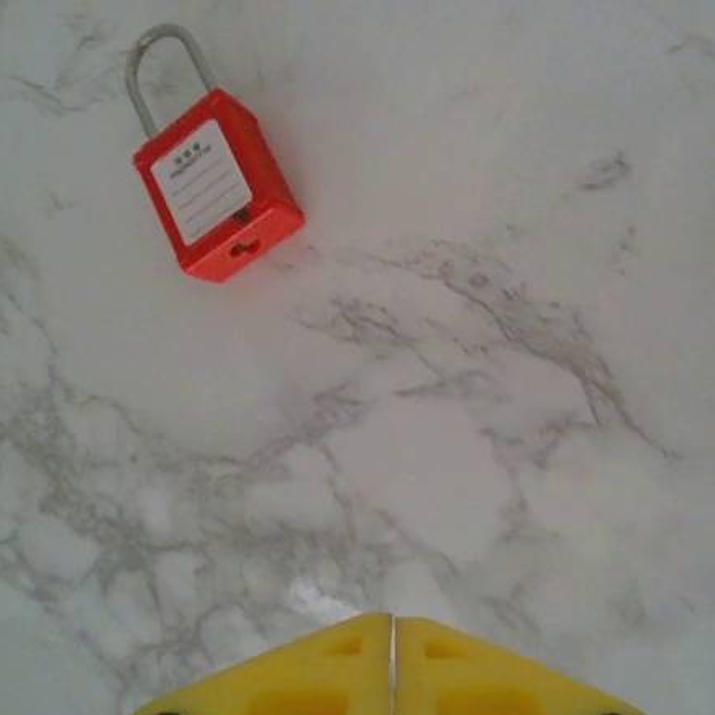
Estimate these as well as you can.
### To centre the red padlock by extending the frame, which side should I extend, left or right?
left

### Does dragging the red padlock rightward take it away from the middle of the image?
no

